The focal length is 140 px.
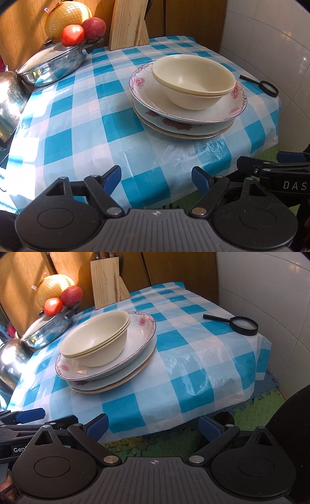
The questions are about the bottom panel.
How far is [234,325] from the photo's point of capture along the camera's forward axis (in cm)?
23.6

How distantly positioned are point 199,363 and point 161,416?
0.098 m

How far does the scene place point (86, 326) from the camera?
0.726ft

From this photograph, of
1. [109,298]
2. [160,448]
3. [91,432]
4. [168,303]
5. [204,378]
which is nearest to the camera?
[91,432]

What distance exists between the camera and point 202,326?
270 millimetres

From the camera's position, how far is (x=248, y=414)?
0.407m

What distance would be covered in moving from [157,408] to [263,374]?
0.881 ft

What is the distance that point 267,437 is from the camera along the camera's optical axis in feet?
0.205

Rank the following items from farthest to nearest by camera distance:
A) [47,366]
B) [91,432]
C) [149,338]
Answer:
[47,366] → [149,338] → [91,432]

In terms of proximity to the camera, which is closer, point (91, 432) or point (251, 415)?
point (91, 432)

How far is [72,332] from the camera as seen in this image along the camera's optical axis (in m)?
0.208

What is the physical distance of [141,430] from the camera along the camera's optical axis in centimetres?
21.3

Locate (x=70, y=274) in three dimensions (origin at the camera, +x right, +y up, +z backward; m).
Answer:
(-0.359, 0.463, -0.409)

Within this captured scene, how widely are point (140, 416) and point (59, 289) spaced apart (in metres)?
0.525

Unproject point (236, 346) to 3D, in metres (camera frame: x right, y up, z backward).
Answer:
(0.145, 0.065, -0.219)

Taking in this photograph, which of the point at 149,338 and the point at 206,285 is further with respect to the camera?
the point at 206,285

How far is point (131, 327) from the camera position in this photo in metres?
0.254

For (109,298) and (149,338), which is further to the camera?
(109,298)

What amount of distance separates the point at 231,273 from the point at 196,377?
631mm

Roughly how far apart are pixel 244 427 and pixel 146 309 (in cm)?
47.2

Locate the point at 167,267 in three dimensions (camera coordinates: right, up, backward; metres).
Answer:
(0.057, 0.522, -0.496)

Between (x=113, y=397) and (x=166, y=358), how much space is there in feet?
0.334

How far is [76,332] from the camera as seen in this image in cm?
21.2
